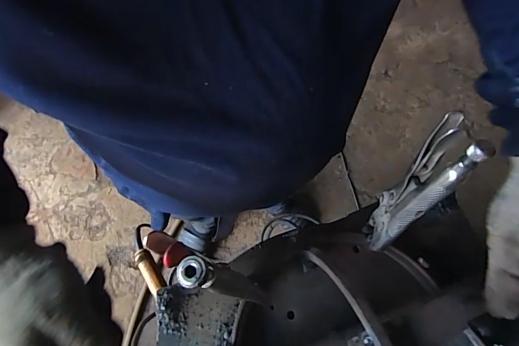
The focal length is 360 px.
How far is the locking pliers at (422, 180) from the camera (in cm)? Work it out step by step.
Edges: (370, 249), (483, 140)
True size across the view ≈ 12.6 cm
Apparent size = √((483 - 370)² + (249 - 140)²) = 157 px
Distance from the camera = focal length × true size / apparent size = 360 × 12.6 / 157 = 28.9 cm
